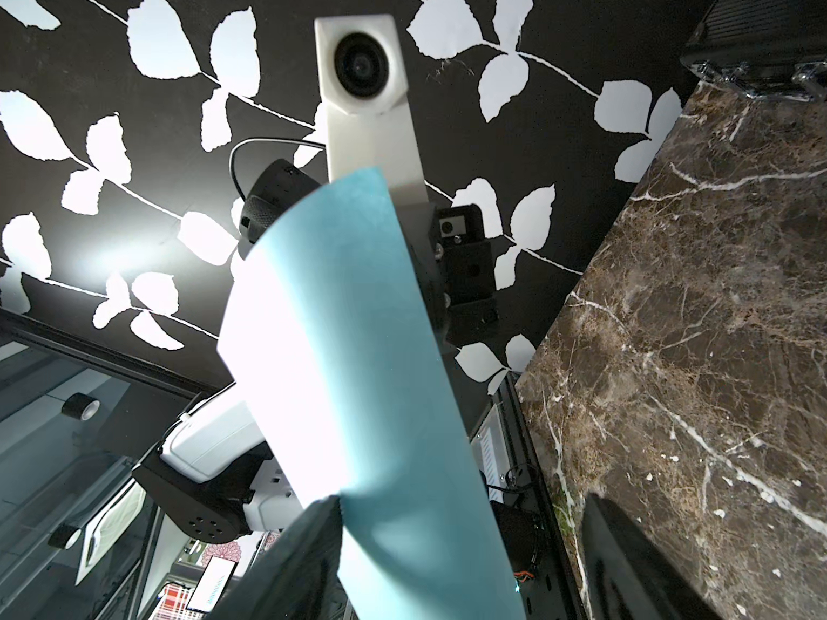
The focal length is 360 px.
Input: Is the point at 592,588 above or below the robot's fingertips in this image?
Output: below
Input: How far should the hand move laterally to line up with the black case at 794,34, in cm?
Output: right by 27.5 centimeters
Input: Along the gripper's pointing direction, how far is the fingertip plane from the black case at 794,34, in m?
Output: approx. 0.300 meters
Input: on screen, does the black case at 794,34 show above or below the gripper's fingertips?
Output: above
